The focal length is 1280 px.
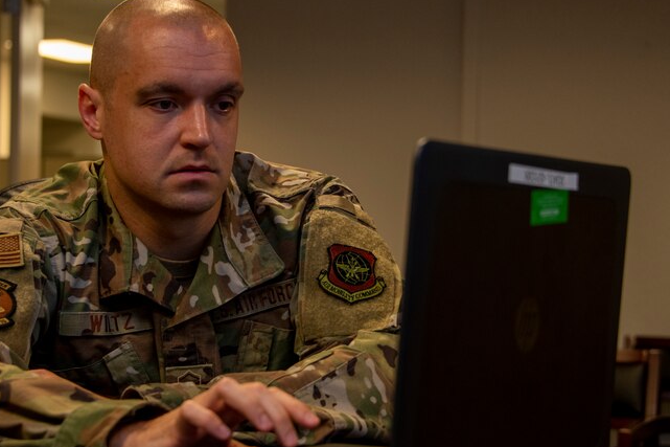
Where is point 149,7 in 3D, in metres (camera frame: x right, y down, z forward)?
(-0.26, -0.31, 1.81)

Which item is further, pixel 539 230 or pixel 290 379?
pixel 290 379

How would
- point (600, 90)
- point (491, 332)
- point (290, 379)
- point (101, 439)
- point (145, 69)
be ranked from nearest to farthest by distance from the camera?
1. point (491, 332)
2. point (101, 439)
3. point (290, 379)
4. point (145, 69)
5. point (600, 90)

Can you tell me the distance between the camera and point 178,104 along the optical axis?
5.78 feet

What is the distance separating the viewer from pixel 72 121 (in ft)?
21.4

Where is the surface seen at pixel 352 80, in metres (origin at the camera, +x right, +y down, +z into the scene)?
(0.07, -0.53, 4.70)

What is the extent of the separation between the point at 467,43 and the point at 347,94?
0.49 meters

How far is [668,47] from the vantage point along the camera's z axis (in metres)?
4.32

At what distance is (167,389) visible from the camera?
144cm

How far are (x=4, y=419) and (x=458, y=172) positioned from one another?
0.59 metres

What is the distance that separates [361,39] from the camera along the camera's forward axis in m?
4.69

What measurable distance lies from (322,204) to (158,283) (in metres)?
0.27

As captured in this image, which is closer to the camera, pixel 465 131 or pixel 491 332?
pixel 491 332

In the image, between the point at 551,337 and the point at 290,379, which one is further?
the point at 290,379

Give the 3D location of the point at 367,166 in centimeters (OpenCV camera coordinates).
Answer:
(12, -21, 467)

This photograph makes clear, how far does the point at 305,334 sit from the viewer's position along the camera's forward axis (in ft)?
5.71

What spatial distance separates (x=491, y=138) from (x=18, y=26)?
6.48 ft

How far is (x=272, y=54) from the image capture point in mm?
4801

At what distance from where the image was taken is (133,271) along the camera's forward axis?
1.75 meters

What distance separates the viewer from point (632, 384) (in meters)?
3.31

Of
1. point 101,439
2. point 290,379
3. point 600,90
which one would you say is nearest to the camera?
point 101,439

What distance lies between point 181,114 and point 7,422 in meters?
0.65

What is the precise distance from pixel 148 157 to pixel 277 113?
120 inches
